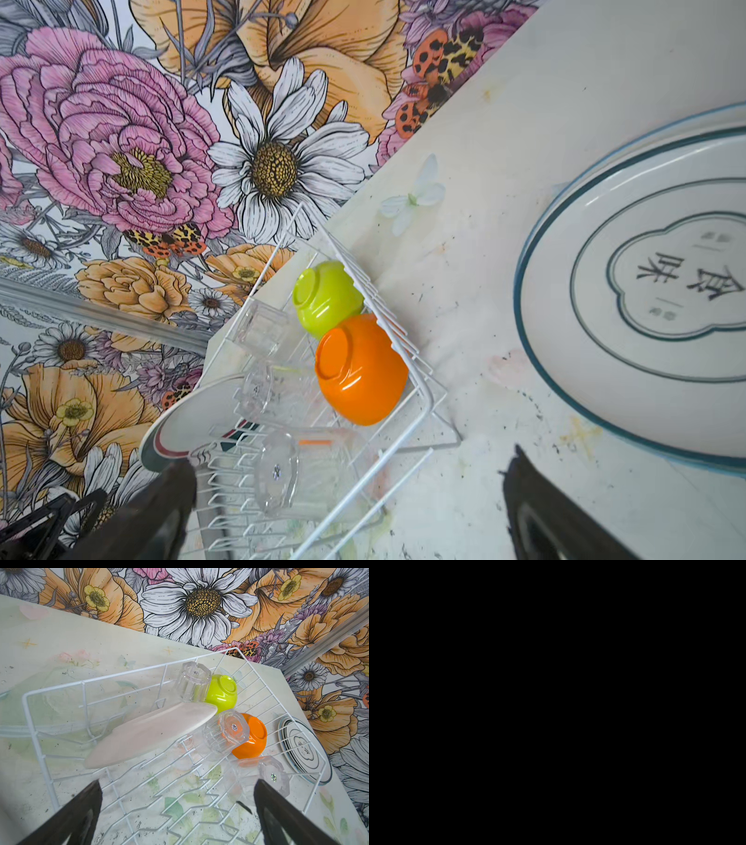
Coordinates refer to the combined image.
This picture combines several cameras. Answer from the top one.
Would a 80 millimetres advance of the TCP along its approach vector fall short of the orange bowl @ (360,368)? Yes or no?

Yes

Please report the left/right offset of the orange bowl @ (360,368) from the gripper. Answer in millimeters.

Right: 15 millimetres

